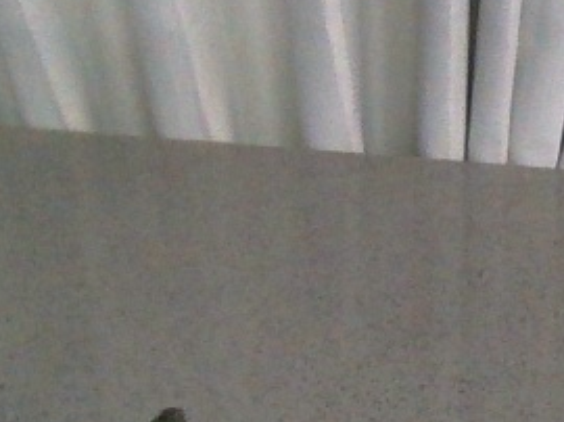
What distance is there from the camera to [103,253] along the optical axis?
602 mm

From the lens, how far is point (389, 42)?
65.2 centimetres

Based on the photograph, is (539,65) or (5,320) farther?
(539,65)

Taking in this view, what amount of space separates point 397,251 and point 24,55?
38.8 cm

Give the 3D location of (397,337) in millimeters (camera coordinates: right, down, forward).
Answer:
(69, 75, 484)

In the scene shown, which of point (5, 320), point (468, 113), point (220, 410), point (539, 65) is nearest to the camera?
point (220, 410)

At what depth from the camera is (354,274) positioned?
54.7 centimetres

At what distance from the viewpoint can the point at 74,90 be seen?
30.68 inches

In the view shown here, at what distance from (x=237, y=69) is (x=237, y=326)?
27.6 cm

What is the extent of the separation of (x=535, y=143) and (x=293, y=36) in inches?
8.12

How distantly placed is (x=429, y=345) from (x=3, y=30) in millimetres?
481

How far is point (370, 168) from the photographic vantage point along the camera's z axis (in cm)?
68.4

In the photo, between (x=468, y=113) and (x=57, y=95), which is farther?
(x=57, y=95)

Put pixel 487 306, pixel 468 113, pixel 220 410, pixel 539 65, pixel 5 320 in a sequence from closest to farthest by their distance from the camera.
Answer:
pixel 220 410 → pixel 487 306 → pixel 5 320 → pixel 539 65 → pixel 468 113

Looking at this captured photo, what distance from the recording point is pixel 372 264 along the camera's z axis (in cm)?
55.8

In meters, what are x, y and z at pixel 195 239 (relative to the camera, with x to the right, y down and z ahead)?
(-0.061, 0.021, 0.609)

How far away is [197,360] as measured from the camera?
0.49 meters

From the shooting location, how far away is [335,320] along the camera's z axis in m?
0.51

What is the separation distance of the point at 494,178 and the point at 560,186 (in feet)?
0.17

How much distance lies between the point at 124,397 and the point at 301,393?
0.320ft

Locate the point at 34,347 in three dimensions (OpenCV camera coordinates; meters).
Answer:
(-0.146, 0.082, 0.512)

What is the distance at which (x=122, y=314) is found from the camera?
53.4 cm

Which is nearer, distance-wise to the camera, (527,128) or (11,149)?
(527,128)
